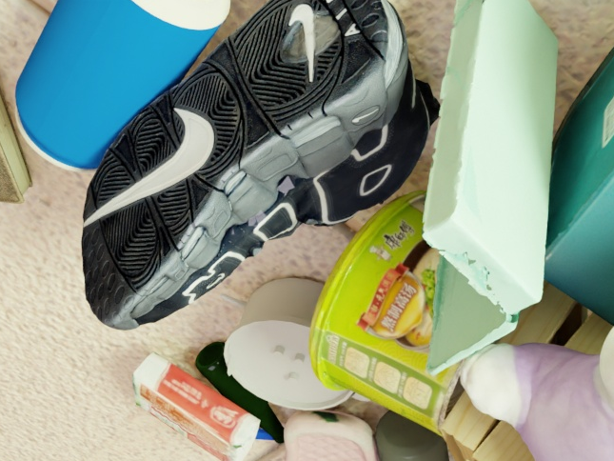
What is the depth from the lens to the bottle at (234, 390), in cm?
77.6
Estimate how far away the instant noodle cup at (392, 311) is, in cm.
55.6
